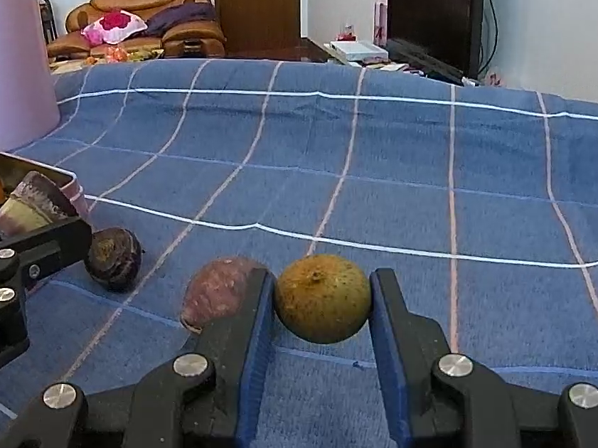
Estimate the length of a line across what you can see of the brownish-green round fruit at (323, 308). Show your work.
Physical size ~ 2.4 cm
Endpoints: (323, 254), (323, 343)
Size in pixels = 343 - 254 = 89 px
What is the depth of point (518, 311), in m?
0.215
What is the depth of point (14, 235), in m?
0.141
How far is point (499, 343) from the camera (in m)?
0.196
